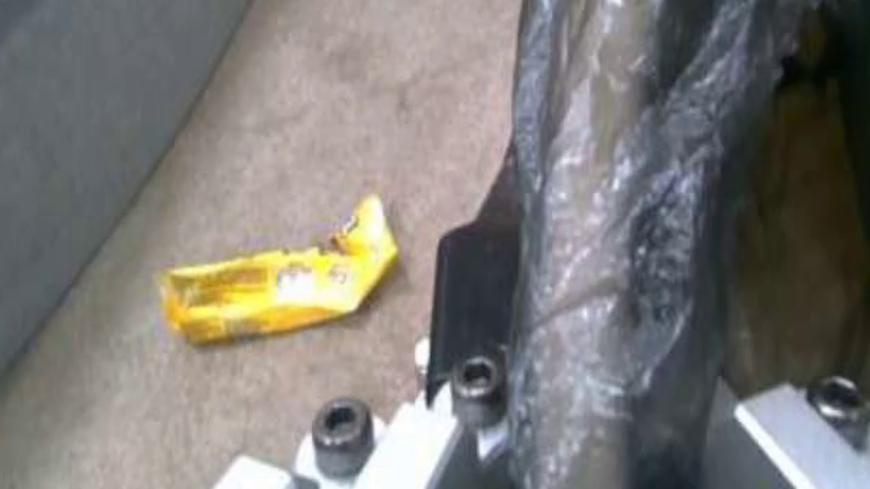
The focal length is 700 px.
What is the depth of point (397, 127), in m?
0.70
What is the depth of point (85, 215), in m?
0.62
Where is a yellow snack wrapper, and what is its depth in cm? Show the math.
Location: (281, 290)
Edges: (170, 325), (394, 241)
Size in the image = sqrt((394 - 170)**2 + (325 - 241)**2) = 239 px
Real size ~ 18.4 cm
Depth = focal length * real size / size in the image = 700 * 18.4 / 239 = 53.9 cm
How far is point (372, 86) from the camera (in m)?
0.73
